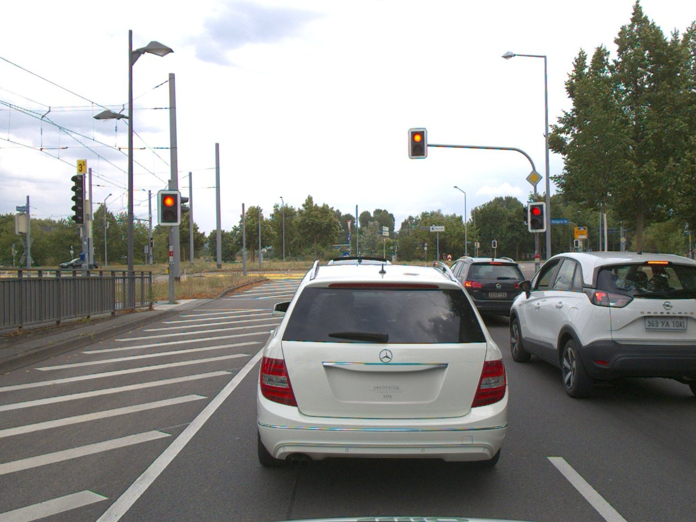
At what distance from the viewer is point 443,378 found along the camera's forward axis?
14.0 feet

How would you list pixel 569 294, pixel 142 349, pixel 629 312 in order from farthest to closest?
pixel 142 349, pixel 569 294, pixel 629 312

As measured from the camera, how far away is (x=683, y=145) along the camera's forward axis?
30.1 m

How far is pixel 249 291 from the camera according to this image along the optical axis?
26725 millimetres

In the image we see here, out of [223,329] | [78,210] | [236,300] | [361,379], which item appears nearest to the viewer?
[361,379]

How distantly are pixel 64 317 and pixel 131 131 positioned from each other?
583 centimetres

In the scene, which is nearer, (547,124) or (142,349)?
(142,349)

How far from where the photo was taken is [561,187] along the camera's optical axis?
35.2 meters

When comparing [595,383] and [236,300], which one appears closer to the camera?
[595,383]

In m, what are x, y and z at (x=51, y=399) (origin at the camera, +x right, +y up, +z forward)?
(-3.10, -1.39, 7.49)

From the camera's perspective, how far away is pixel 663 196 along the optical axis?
97.5 ft

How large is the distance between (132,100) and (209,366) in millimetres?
9624

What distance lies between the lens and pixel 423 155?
24.1 m

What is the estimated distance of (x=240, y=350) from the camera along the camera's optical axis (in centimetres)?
1144

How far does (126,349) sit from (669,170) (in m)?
25.0

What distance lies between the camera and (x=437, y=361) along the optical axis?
14.0 feet

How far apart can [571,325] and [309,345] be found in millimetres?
4500

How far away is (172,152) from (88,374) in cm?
2207

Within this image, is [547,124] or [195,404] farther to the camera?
[547,124]

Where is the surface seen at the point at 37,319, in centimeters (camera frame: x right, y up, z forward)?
(-503, -90, 1160)

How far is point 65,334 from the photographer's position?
12.1 metres

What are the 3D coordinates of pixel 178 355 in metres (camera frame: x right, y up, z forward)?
(-2.56, -1.37, 10.77)

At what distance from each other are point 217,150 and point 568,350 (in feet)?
147
